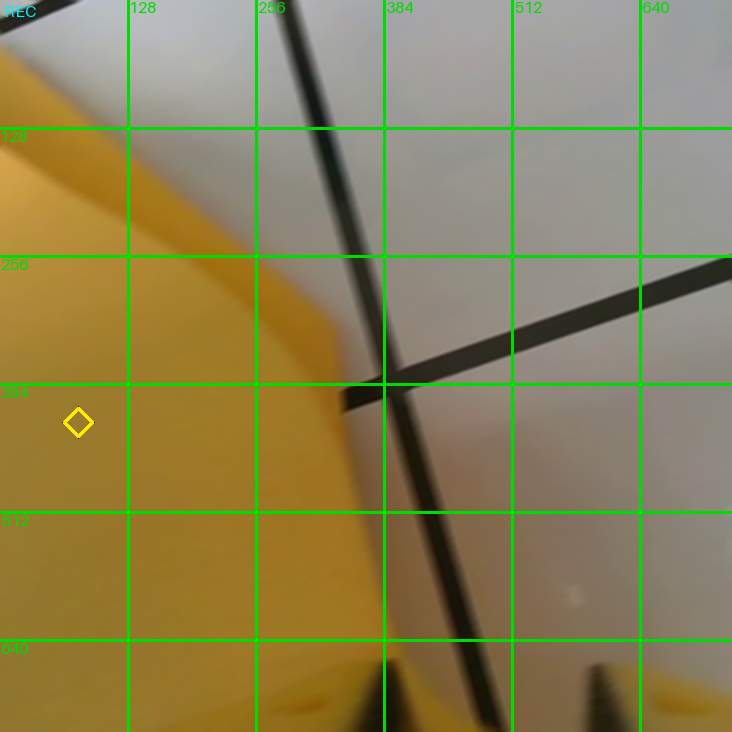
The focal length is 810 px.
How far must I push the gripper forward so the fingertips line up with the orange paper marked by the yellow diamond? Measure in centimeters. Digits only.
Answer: 6
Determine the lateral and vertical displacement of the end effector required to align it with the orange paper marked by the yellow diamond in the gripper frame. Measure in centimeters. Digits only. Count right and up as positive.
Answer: -7, 1
